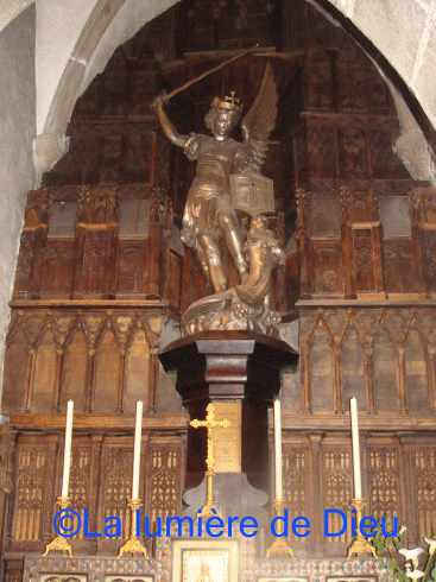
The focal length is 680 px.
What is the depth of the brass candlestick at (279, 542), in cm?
410.4
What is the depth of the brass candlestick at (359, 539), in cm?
390.4
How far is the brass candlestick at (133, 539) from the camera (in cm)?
412.5
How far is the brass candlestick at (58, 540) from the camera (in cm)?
410.2
